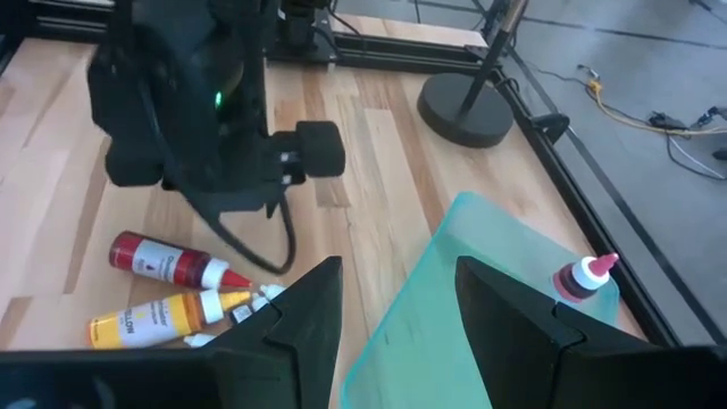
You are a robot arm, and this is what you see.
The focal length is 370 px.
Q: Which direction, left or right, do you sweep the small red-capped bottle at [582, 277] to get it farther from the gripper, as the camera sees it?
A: Right.
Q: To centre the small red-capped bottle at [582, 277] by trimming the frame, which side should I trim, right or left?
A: Left.
